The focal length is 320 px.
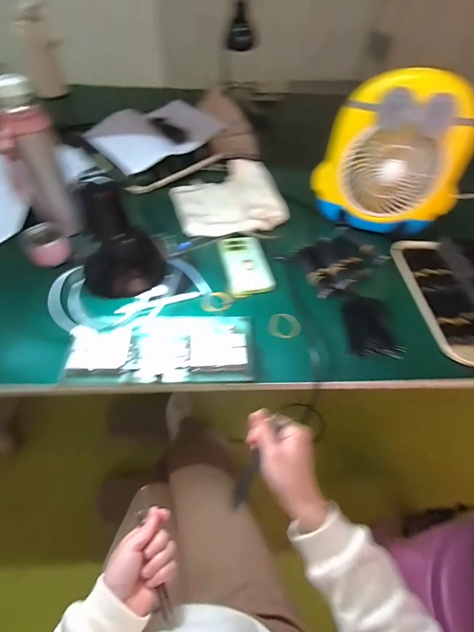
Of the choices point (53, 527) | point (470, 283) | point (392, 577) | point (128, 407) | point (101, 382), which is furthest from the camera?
point (128, 407)

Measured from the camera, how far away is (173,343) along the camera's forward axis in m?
0.493

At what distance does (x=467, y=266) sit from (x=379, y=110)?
327 mm

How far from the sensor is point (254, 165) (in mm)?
757

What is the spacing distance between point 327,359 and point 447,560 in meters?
0.433

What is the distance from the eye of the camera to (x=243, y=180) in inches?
29.24

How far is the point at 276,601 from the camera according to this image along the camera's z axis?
0.500m

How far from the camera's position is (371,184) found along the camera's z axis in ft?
2.142

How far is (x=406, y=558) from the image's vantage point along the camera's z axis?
63.1 cm

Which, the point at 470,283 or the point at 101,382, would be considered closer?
the point at 101,382

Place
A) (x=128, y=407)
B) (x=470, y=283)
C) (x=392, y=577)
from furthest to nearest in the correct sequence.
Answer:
(x=128, y=407) > (x=470, y=283) > (x=392, y=577)

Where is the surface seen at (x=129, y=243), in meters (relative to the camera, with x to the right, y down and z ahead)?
(-0.126, -0.085, 0.374)

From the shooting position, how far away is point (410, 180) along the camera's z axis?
0.630 meters

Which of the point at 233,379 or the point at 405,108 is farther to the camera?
the point at 405,108

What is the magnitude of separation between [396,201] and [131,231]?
55.4cm

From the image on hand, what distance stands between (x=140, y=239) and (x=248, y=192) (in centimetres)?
40.5

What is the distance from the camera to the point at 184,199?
739 mm

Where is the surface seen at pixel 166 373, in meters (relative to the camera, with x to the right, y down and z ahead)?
(-0.104, 0.084, 0.472)

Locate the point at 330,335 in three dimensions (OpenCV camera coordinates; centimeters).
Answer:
(16.0, 3.3, 54.8)

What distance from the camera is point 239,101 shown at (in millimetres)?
1048

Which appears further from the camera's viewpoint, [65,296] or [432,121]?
[432,121]

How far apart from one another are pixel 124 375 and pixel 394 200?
2.031 feet

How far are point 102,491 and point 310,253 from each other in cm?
86.8
